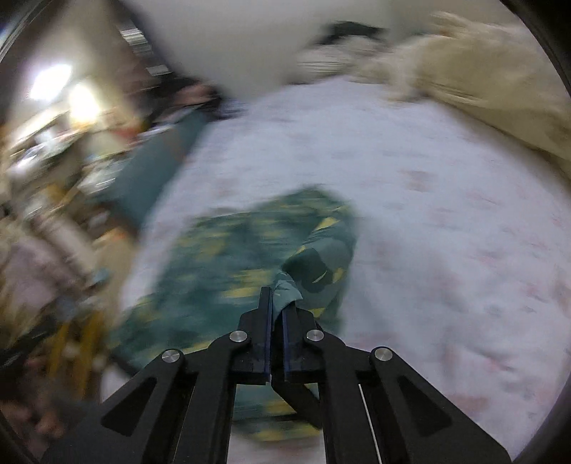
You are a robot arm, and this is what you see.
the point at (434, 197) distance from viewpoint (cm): 26.2
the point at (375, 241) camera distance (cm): 27.2
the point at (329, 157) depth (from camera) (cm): 43.4
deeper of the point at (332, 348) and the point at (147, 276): point at (147, 276)
